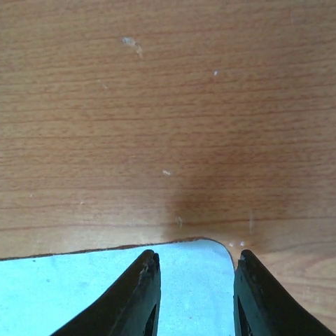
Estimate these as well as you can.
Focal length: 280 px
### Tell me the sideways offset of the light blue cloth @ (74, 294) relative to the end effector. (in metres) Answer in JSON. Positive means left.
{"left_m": 0.053}

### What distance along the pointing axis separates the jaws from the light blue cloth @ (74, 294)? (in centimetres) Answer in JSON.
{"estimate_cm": 0.9}

